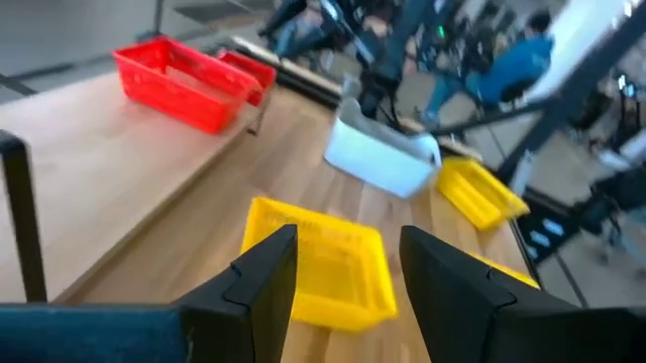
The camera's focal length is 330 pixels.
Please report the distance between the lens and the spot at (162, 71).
503 mm
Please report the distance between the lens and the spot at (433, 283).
81 mm
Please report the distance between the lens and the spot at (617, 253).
2821 mm
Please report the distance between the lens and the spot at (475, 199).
592 mm
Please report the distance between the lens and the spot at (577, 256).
2538 mm
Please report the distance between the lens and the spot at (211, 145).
413 mm
